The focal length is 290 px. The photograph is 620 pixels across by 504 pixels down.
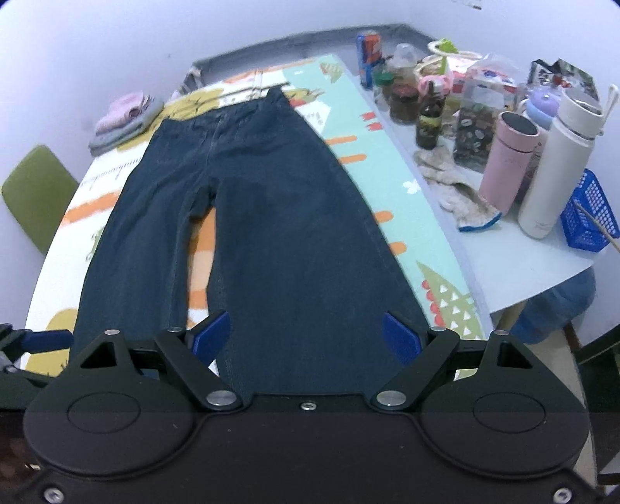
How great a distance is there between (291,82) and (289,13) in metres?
1.17

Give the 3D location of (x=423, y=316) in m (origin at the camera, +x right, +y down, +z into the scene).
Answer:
(0.149, 0.078, 0.340)

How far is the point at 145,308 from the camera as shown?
399mm

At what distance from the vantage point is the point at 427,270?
37.8 centimetres

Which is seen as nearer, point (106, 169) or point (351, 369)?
point (351, 369)

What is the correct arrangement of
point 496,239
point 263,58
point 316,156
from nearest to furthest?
point 496,239 < point 316,156 < point 263,58

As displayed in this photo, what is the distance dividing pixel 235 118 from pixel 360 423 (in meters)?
0.72

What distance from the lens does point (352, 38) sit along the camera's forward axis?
153.2 cm

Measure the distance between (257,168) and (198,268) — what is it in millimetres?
224

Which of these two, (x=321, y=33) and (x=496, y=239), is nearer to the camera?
(x=496, y=239)

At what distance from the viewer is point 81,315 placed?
41.6 centimetres

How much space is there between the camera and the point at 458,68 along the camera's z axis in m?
0.49

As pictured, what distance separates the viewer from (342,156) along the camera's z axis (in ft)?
1.77

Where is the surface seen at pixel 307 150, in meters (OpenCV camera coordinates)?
(0.006, -0.203, 0.552)

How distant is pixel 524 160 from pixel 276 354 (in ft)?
1.41

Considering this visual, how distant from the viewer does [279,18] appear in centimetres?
142.4

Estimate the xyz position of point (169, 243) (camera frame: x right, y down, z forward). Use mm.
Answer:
(-221, -17, 450)

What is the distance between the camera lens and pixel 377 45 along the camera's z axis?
59.7cm

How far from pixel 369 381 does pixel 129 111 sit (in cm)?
98.2

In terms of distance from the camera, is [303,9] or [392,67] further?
[303,9]

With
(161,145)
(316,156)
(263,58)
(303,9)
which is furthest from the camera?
(263,58)

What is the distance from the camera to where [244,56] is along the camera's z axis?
62.80 inches

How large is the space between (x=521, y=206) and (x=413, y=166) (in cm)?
21.0
